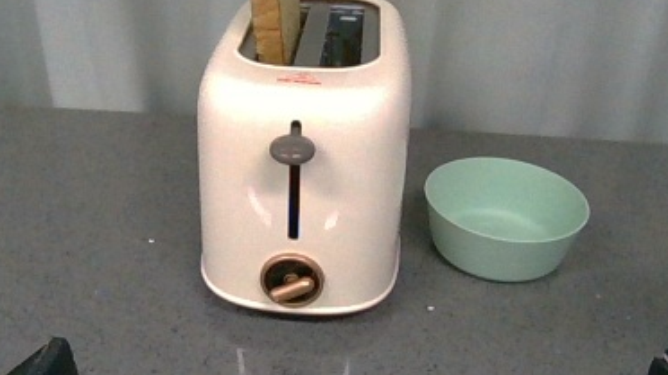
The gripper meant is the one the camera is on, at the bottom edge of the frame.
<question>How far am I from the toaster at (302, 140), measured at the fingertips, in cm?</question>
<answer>29.0</answer>
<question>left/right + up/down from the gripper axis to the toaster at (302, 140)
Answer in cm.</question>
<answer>left 0.3, down 8.7</answer>
